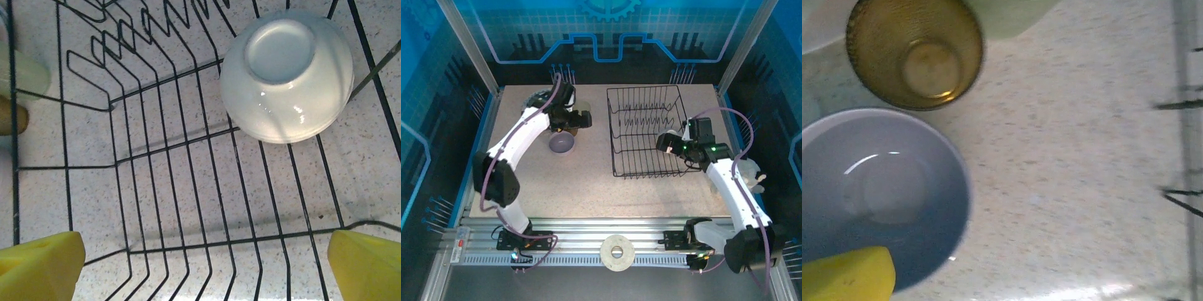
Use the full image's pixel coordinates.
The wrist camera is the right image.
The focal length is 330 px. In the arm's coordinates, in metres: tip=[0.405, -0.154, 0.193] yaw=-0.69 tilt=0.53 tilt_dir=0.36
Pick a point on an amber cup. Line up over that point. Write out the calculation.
Amber cup: at (917, 43)
Going straight down, the gripper lands at: (993, 184)
Error right in the picture ≈ -0.058 m
Error up in the picture ≈ 0.109 m
Picture right, in the arm's axes = (cos(yaw), sin(yaw)) = (cos(-0.69), sin(-0.69)) = (0.771, -0.637)
Picture up, in the arm's axes = (-sin(yaw), cos(yaw)) = (0.637, 0.771)
Move = error right × picture right + error up × picture up = -0.058 × (0.771, -0.637) + 0.109 × (0.637, 0.771) = (0.025, 0.121) m
Target = tip + move = (0.405, -0.154) + (0.025, 0.121) = (0.430, -0.033) m
Length of the move = √(0.025² + 0.121²) = 0.124 m
Lined up already (within 0.02 m)? 0.124 ≥ 0.02, so no
